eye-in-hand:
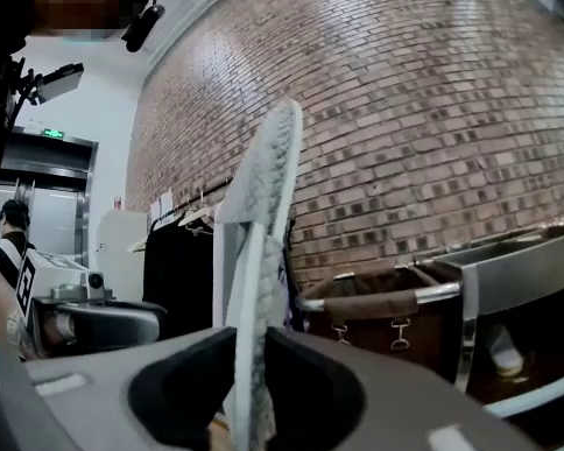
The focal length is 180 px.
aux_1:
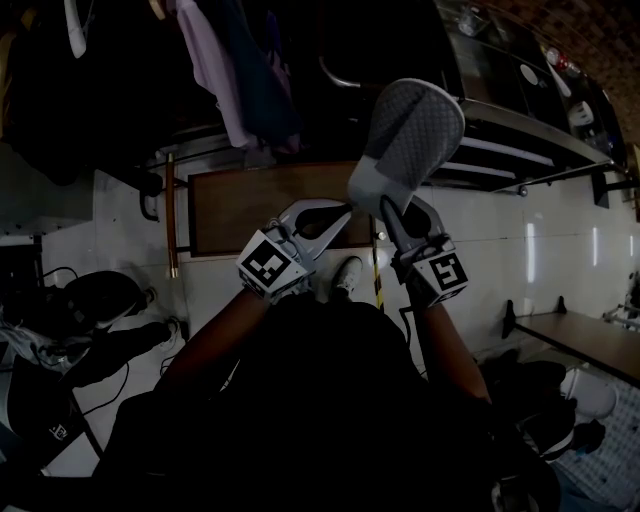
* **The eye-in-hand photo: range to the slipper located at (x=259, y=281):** 9.5 centimetres.
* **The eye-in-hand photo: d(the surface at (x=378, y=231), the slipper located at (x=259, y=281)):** 70.0 centimetres.
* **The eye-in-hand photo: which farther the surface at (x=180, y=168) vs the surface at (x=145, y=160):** The surface at (x=145, y=160).
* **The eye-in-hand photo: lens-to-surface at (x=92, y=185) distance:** 161.4 centimetres.
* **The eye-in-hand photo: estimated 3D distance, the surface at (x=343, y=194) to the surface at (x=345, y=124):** 33.6 centimetres.
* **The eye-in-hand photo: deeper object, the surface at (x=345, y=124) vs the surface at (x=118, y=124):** The surface at (x=118, y=124).
